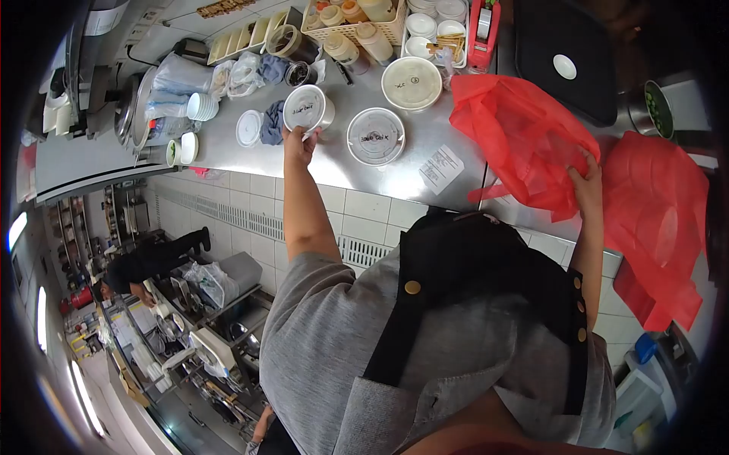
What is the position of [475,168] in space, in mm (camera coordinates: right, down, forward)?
(261, -145, 517)

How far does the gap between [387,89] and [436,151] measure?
0.627 ft

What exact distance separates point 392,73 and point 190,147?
3.137 ft

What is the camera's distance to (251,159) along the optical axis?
2.462 feet

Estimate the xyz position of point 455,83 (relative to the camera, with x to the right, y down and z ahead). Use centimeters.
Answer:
(18.1, -30.5, 39.9)

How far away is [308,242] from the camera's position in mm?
389

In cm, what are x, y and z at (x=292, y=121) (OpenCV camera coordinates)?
(-20.6, -28.4, 55.4)

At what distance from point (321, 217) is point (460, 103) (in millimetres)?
365

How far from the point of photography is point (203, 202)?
2.106 metres

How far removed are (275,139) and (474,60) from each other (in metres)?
0.603

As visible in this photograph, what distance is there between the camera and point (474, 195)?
536 millimetres

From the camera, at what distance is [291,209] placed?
1.423 feet

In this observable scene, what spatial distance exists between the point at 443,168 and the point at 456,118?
0.458ft

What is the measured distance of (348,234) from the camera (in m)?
1.583

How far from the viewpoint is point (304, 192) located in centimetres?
46.3

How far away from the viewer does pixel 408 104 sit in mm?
459

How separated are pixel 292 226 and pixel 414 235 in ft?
0.766

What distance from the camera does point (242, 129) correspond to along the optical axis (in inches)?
27.61
